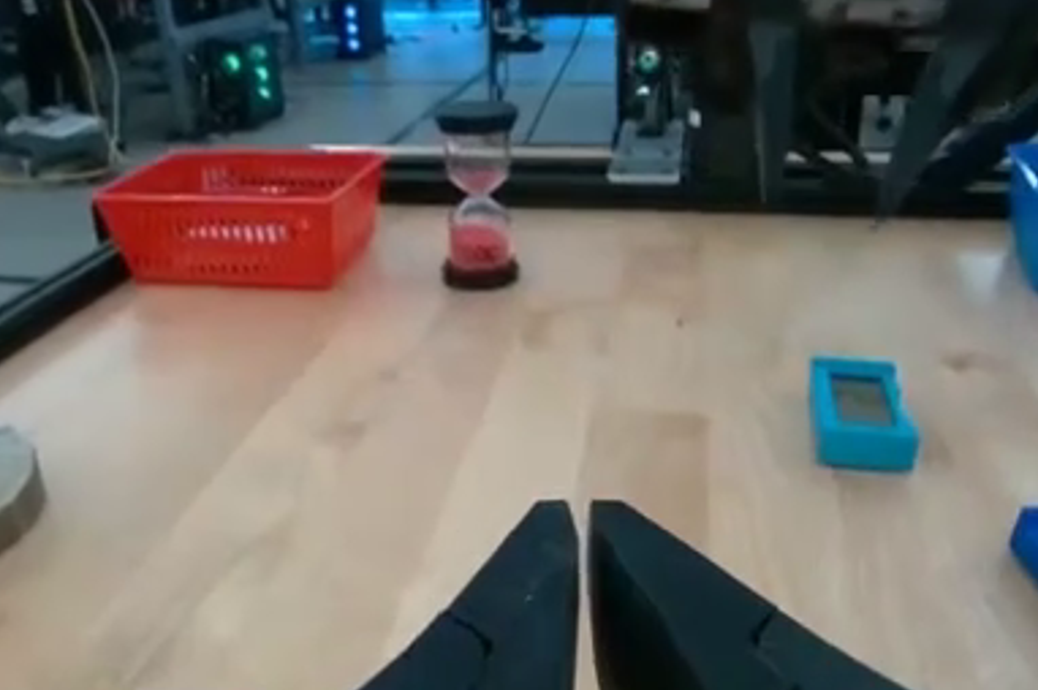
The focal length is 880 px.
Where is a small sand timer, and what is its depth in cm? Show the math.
Location: (474, 123)
Opposite edges: (476, 101), (479, 289)
Apparent size = √((479 - 476)² + (289 - 101)²) = 188 px
Real size ≈ 10.3 cm
Depth = focal length · real size / apparent size = 880 · 10.3 / 188 = 48.2 cm
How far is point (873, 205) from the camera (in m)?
0.589
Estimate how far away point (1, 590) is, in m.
0.291
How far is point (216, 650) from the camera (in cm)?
26.3
